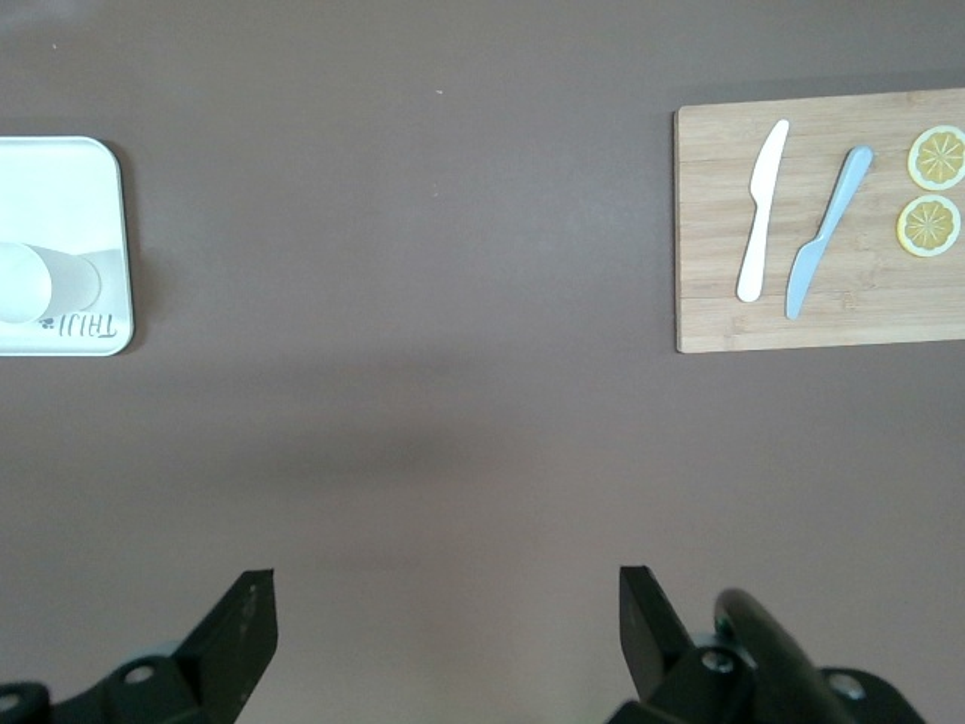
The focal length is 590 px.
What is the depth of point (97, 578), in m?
0.654
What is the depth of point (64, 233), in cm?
59.6
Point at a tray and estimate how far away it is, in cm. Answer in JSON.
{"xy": [61, 181], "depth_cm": 58.8}
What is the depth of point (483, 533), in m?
0.633
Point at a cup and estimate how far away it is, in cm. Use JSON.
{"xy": [38, 278], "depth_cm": 52.5}
